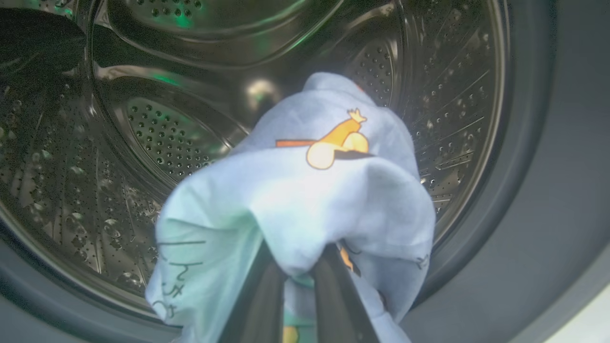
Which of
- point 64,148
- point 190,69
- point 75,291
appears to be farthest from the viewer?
point 190,69

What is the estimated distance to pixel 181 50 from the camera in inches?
13.06

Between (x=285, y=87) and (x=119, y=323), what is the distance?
348 mm

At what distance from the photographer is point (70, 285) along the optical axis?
0.162 meters

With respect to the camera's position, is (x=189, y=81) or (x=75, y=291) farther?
(x=189, y=81)

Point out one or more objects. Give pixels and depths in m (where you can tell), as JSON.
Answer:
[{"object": "clothes", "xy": [305, 191]}, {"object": "perforated steel drum", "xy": [167, 137], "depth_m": 0.387}]

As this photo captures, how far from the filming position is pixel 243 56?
34.8 cm

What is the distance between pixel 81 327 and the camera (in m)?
0.150

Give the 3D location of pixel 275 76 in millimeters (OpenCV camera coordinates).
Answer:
(-51, -171, 366)

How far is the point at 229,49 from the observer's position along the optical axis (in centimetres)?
34.0

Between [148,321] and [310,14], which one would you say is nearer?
[148,321]

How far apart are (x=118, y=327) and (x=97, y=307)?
0.88 inches

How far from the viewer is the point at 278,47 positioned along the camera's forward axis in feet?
1.142

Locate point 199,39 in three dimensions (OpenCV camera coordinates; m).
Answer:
(-0.157, -0.210, 0.327)

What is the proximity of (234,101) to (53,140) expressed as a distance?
24.0cm

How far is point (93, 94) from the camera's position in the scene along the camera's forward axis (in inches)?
12.83

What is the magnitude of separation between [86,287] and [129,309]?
37 millimetres

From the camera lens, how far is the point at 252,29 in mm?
330
